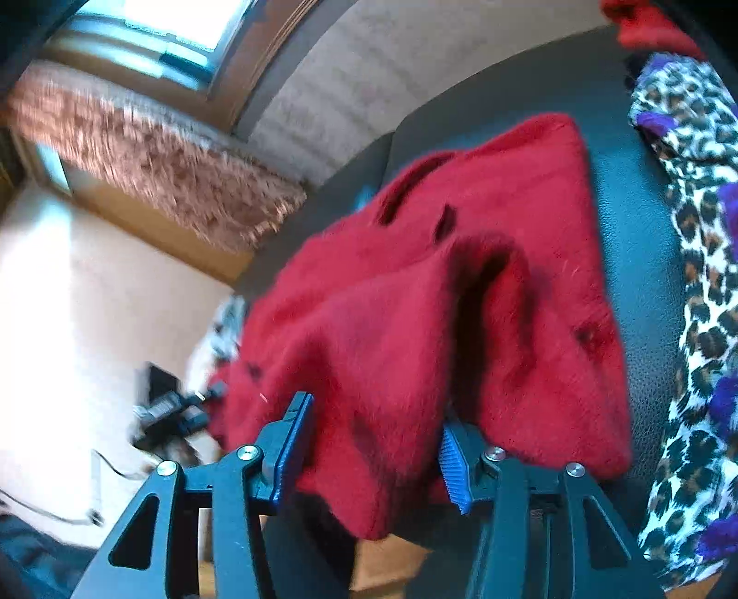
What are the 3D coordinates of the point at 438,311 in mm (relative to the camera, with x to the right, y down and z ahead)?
(26, -3, 104)

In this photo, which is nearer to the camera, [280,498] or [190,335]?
[280,498]

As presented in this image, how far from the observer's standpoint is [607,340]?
0.098m

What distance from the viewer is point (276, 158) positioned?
733 millimetres

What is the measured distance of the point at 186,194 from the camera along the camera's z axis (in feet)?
2.347

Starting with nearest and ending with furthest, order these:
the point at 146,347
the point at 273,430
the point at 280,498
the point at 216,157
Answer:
the point at 280,498 < the point at 273,430 < the point at 216,157 < the point at 146,347

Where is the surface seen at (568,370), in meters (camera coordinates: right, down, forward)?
(0.081, 0.020, 0.094)

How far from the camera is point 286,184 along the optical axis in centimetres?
71.0

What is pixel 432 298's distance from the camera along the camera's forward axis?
0.106 m

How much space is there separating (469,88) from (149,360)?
1860mm

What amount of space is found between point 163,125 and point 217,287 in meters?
1.309

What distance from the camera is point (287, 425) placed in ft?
0.296

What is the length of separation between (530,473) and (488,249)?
87mm

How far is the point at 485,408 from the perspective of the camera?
108 millimetres

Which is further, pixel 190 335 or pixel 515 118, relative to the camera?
pixel 190 335

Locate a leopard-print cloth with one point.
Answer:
(697, 286)

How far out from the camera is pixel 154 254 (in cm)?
135.9

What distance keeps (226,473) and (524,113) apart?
0.376m
